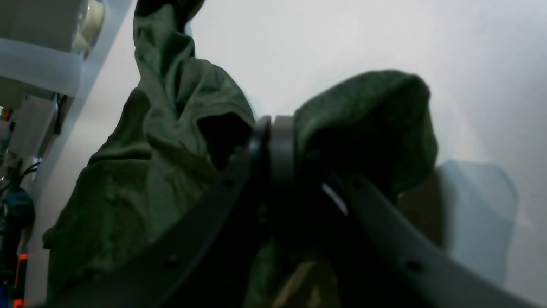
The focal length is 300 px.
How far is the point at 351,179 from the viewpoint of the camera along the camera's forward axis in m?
0.086

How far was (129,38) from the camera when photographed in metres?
0.397

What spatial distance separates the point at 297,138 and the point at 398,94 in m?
0.036

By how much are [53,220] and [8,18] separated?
35.8 cm

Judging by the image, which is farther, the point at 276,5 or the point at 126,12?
the point at 126,12

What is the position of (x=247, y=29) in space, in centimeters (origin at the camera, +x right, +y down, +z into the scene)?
(-1.9, -9.3, 22.4)

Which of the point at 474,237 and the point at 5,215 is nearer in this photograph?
the point at 474,237

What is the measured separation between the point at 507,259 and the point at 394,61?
0.095 metres

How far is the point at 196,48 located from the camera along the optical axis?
0.888 ft

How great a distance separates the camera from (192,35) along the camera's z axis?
0.918ft

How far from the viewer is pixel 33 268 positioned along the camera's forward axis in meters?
0.607

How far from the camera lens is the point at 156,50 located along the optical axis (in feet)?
0.899

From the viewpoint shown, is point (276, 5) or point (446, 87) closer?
point (446, 87)

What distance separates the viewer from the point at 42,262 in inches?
22.10

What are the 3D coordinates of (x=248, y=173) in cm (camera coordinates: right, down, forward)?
(-0.7, 0.6, 8.9)

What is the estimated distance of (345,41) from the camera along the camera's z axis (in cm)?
16.2
